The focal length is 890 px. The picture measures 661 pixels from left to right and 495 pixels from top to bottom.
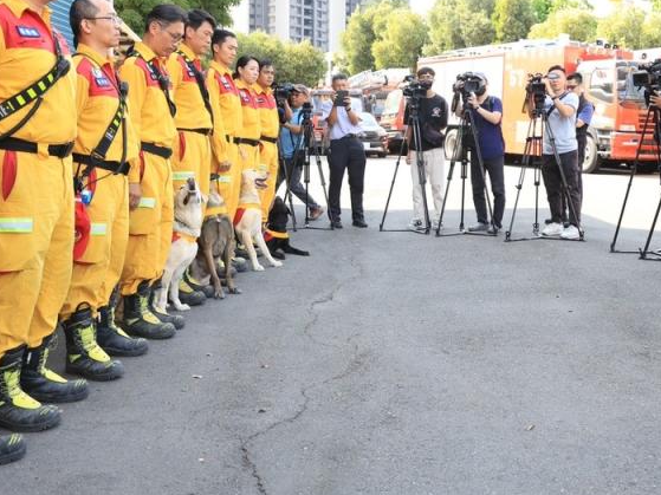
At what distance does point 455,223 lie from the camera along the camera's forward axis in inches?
454

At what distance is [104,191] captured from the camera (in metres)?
4.69

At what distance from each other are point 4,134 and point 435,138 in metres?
7.43

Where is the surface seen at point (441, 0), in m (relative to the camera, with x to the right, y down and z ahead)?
(7.51, -16.74, 58.93)

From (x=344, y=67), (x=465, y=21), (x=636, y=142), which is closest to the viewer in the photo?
(x=636, y=142)

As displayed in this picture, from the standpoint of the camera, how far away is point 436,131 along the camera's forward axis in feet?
35.1

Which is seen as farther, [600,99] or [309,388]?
[600,99]

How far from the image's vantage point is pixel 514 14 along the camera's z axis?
181 ft

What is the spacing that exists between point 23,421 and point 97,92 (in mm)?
1662

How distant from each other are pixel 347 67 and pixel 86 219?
70.6 meters

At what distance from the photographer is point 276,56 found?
6276 cm

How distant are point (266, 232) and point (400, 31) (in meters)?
56.7

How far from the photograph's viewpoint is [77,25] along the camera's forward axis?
4.78m

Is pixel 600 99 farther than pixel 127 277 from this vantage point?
Yes

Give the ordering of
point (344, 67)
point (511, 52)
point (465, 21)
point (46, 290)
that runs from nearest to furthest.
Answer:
point (46, 290) < point (511, 52) < point (465, 21) < point (344, 67)

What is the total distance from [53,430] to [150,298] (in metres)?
2.26

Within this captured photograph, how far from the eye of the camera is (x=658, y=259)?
8.49 metres

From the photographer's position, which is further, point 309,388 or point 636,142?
point 636,142

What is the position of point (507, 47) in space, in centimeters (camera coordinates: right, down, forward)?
(476, -538, 2332)

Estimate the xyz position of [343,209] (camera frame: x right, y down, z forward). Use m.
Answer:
(0.20, -0.58, 13.52)

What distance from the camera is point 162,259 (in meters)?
5.73

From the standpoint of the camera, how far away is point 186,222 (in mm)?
6402

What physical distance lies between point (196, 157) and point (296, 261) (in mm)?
2628
